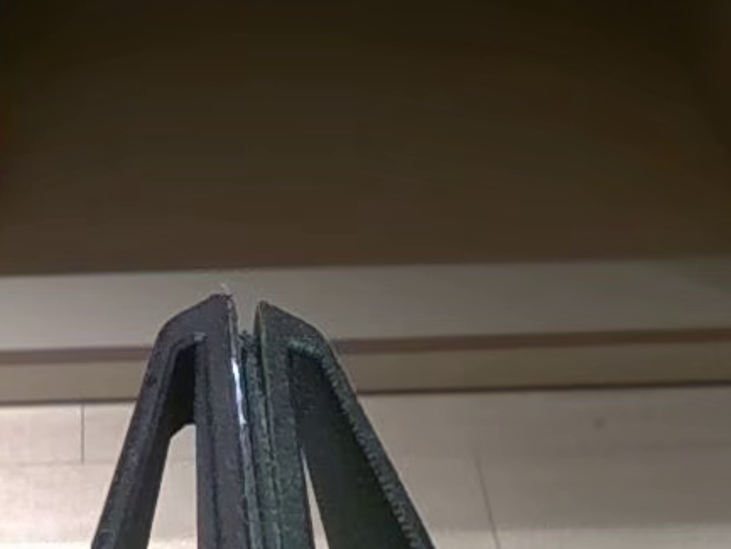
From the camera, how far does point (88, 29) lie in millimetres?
1029

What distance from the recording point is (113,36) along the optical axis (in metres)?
1.027

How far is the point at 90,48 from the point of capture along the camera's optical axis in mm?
1012

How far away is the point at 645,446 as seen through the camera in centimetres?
91.2

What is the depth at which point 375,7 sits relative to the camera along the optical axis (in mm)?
1100

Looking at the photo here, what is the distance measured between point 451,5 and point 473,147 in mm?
191

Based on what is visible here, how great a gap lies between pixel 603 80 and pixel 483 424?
35.9 centimetres

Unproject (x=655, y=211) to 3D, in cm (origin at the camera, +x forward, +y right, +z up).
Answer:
(97.4, 23.1, 4.9)

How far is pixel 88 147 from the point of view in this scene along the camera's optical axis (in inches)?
36.74

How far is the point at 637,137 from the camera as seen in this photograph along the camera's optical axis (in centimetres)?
103.0

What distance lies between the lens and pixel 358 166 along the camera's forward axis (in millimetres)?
963

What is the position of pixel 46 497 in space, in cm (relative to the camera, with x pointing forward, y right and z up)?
(79.1, -23.8, -16.6)

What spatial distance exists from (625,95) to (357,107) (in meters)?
0.242

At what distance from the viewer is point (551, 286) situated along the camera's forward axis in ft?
2.974

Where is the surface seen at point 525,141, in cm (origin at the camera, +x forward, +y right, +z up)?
(100.9, 13.2, 11.3)

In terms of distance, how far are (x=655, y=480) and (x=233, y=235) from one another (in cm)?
37.8

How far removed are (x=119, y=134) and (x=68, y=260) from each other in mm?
148
